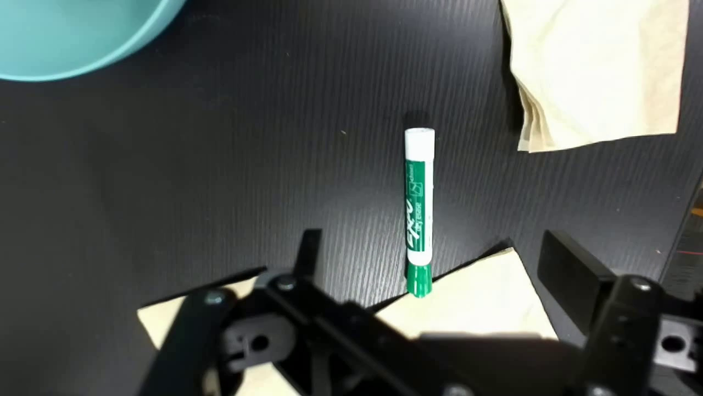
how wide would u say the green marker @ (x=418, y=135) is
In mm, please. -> 18 millimetres
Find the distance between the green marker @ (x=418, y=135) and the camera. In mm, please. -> 248 millimetres
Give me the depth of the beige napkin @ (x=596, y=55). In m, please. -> 0.25 metres
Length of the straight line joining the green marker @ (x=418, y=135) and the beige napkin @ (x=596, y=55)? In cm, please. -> 12 centimetres
